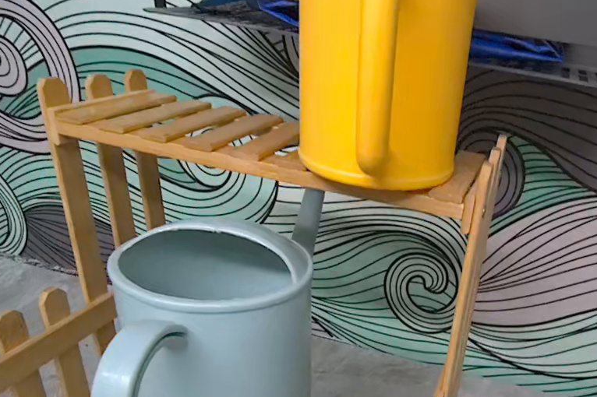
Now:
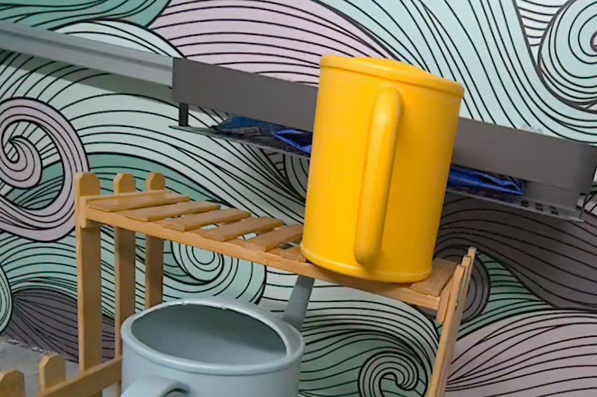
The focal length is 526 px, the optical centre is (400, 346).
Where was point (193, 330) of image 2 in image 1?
[189, 258]
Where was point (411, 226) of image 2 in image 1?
[425, 117]
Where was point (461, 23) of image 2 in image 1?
out of view
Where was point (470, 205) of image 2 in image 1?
[499, 79]
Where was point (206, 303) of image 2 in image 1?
[199, 227]
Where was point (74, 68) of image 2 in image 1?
out of view
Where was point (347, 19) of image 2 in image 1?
out of view
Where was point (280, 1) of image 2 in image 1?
out of view
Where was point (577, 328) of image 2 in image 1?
out of view
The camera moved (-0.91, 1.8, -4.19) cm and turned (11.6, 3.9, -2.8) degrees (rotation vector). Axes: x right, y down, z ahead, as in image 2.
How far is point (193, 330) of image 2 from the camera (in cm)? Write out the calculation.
Match in image 1: (189, 258)
Lens distortion: small
With the camera's turn undone = (189, 258) rotated by (-11.6, -3.9, 2.8) degrees = (152, 353)
Disparity in x = 152 − 193 = -41 px
Pixels from centre = 152 − 400 = -248 px
Depth = (focal length × move right − pixels from centre × move ahead) / disparity = (526 × (-0.91) − (-248) × (-4.19)) / (-41) = (-478.66 − 1039.12) / (-41) = -1517.78 / (-41) = 37.0 cm
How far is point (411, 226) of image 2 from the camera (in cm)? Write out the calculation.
Match in image 1: (425, 117)
Lens distortion: small, but non-square pixels can throw off triangulation
Estimated depth ≈ 33.6 cm
